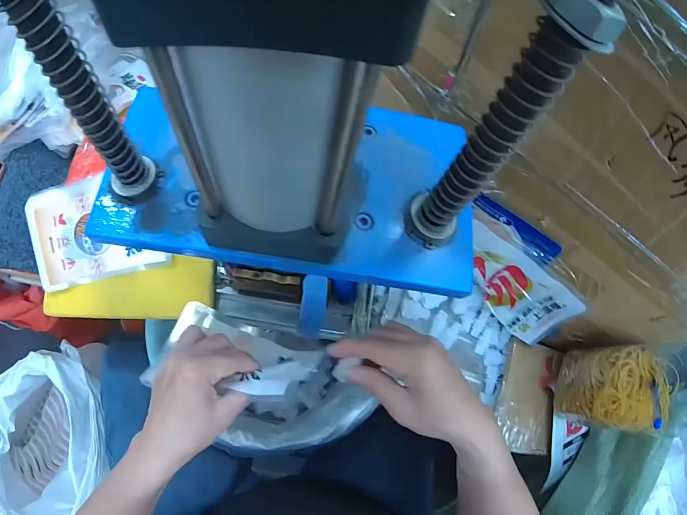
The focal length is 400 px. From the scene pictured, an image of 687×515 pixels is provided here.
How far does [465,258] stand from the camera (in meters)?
0.230

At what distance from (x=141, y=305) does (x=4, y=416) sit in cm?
54.8

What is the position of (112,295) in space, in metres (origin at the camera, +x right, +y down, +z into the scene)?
(-0.253, 0.041, 0.383)

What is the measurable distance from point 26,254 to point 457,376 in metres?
0.523

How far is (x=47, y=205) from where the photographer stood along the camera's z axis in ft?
1.153

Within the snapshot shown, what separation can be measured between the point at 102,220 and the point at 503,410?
42.9cm

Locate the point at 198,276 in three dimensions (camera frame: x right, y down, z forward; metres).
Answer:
(-0.156, 0.020, 0.405)

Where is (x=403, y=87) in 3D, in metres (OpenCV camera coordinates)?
(0.059, -0.150, 0.330)

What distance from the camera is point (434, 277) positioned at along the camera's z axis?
22.3 centimetres

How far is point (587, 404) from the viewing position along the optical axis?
1.085 feet

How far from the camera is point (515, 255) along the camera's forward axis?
34.4 centimetres

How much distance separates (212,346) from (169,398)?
0.184 feet

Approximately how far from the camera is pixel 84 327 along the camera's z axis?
811mm

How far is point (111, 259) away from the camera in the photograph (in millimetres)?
389

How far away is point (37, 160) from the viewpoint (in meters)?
0.453

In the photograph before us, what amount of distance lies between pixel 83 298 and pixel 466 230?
15.59 inches

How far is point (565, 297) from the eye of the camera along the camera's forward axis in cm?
34.5
